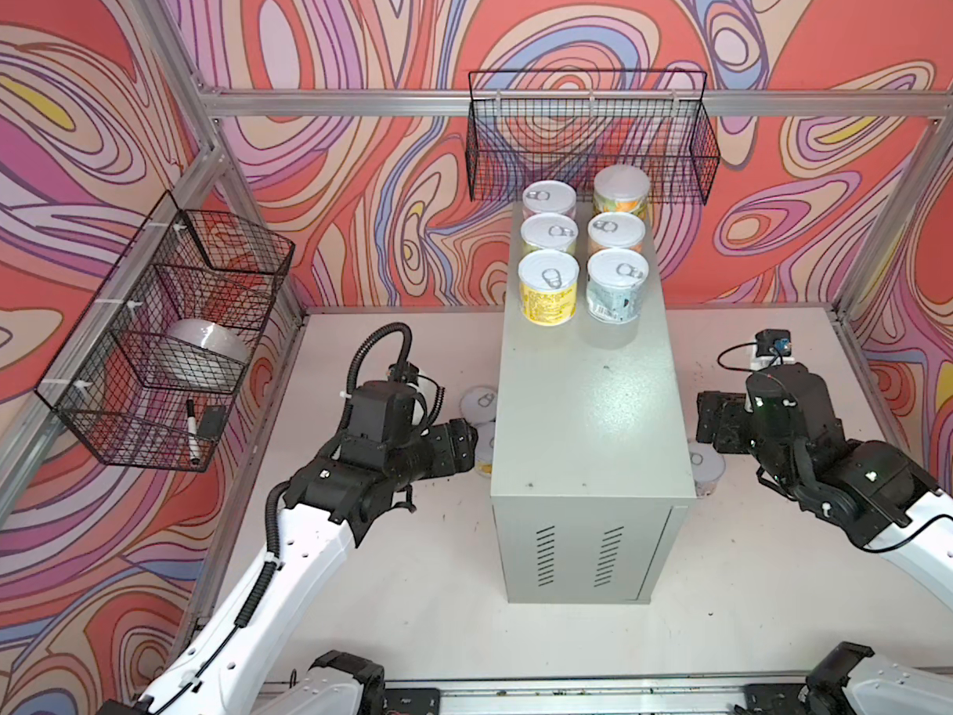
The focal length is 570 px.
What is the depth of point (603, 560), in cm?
72.0
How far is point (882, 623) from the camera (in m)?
0.835
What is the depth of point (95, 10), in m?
0.727
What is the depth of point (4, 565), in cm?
60.0
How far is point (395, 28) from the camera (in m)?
0.857
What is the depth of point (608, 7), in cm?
84.8
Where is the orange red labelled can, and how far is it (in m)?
(609, 229), 0.761 m
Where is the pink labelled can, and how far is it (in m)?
(544, 196), 0.807 m
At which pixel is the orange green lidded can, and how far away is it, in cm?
(625, 188), 78.3 cm
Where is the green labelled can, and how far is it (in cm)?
(545, 231), 76.0 cm
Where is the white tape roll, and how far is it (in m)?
(210, 348), 0.730 m
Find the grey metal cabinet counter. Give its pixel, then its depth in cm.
(592, 478), 58.9 cm
